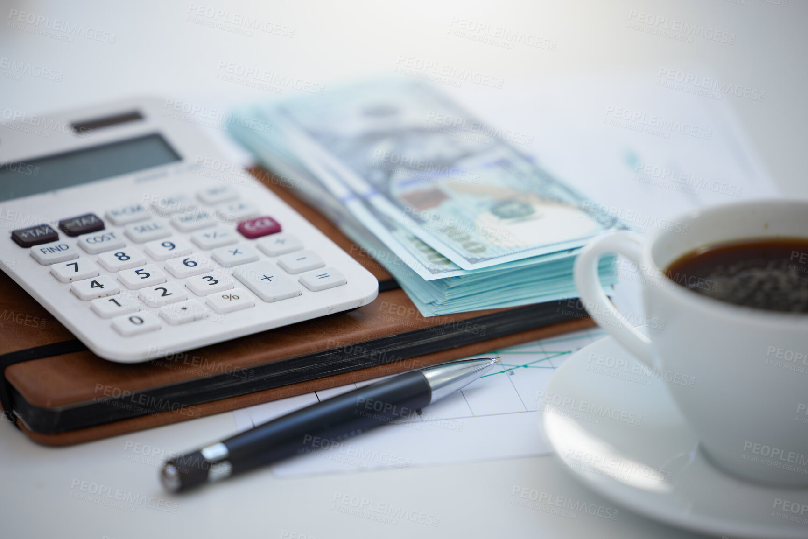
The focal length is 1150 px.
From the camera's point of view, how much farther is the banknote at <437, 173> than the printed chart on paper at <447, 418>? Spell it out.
eleven centimetres
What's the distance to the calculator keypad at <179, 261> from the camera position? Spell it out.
forty-one centimetres
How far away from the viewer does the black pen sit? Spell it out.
thirty-six centimetres
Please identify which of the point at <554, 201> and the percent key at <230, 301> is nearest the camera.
the percent key at <230, 301>
